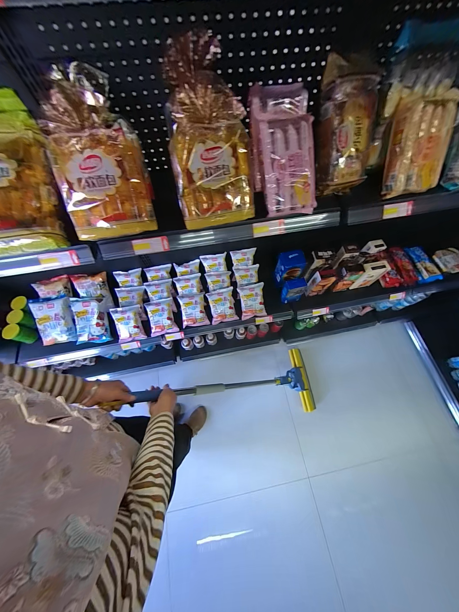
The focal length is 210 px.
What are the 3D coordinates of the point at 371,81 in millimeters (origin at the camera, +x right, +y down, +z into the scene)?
(324, -515, 480)

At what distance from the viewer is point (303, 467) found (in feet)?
3.921

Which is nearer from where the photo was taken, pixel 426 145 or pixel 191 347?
pixel 426 145

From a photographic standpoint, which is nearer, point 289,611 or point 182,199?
point 182,199

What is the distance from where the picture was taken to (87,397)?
0.484 metres

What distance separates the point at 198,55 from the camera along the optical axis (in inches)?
17.02

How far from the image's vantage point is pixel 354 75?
0.465 meters

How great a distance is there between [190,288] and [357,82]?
0.863 m

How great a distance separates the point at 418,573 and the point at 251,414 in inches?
49.47

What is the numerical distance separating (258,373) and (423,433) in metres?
1.030

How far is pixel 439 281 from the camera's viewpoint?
114.1 centimetres

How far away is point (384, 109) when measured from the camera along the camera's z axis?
531mm

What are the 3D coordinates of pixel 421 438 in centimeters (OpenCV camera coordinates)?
(114.0, 78.3, 124.3)

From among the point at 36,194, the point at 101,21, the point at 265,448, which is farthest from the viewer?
the point at 265,448

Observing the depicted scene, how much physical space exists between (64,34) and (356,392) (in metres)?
1.802

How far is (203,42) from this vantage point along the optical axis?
0.418m

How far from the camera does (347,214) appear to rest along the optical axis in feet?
1.956

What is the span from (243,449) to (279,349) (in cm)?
64.0

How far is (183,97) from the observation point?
1.415 feet

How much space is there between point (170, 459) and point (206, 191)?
586mm

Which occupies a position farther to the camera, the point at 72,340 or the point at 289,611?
the point at 289,611

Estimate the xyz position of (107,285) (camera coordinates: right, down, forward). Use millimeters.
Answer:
(-601, -101, 1036)

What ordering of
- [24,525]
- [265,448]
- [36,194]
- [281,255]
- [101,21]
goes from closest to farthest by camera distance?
[24,525], [101,21], [36,194], [281,255], [265,448]
